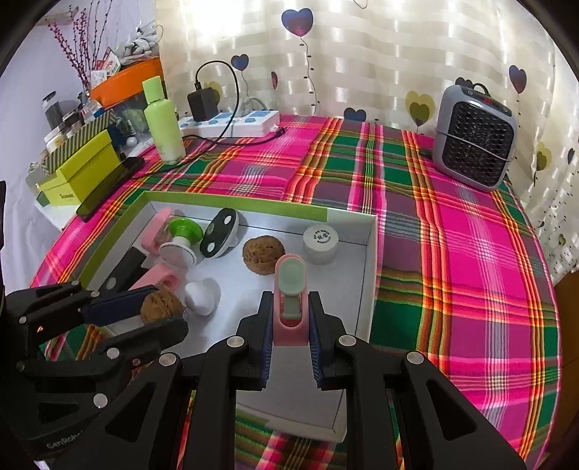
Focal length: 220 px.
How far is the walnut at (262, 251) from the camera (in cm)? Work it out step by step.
True size ≈ 2.9 cm
Endpoints: (251, 271), (272, 236)
Size in pixels = √((272 − 251)² + (271 − 236)²) = 41 px
Depth = focal length × true size / size in pixels = 220 × 2.9 / 41 = 15.6 cm
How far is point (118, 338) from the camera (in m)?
0.079
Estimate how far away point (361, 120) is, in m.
0.374
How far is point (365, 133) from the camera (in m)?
0.329
